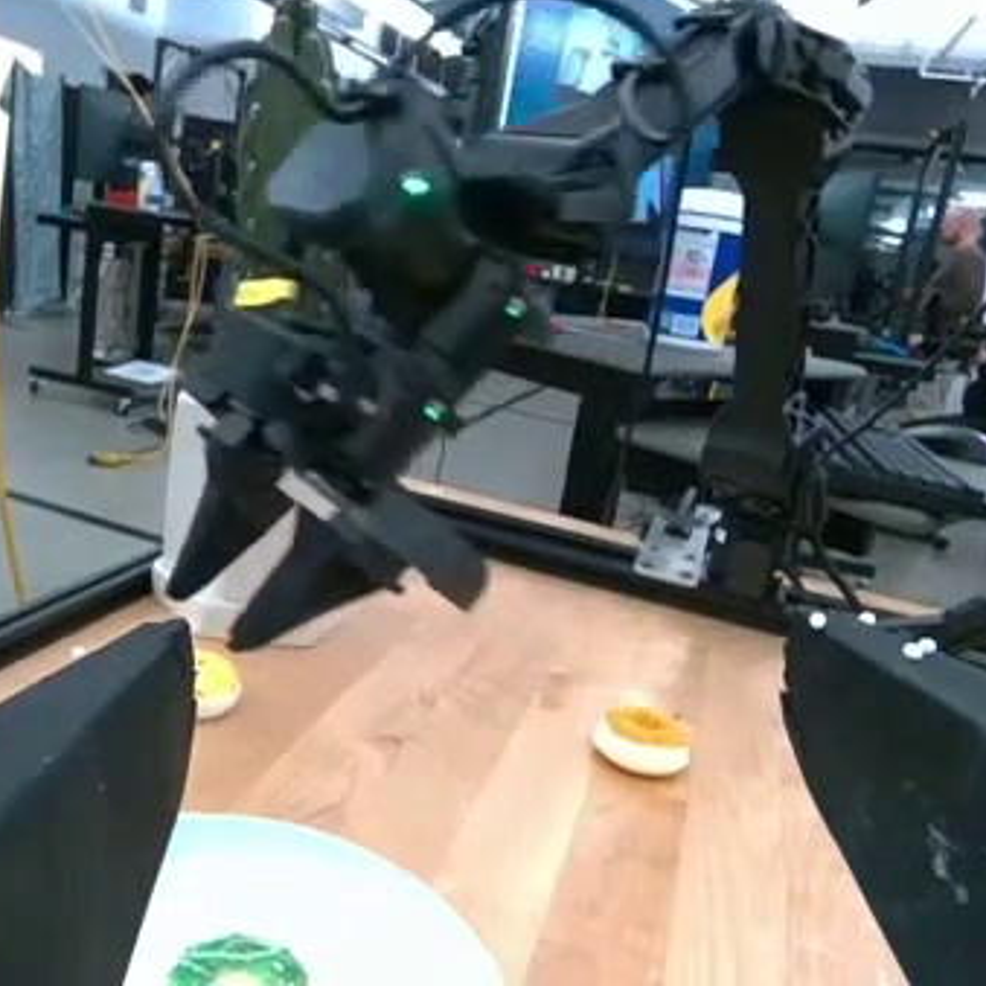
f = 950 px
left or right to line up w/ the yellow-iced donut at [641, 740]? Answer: Right
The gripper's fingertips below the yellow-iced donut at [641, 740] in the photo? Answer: No
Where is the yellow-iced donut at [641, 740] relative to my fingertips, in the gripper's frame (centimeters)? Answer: Right 11.8 cm / down 24.6 cm / forward 32.1 cm
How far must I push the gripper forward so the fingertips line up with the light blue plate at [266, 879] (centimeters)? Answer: 18.7 cm
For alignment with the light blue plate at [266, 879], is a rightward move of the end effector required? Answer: No
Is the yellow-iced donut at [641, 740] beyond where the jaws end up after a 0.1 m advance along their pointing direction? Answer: Yes
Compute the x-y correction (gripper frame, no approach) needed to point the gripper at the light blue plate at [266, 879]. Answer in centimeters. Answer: Left 6.0 cm / down 21.3 cm
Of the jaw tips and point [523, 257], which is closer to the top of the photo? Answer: Point [523, 257]
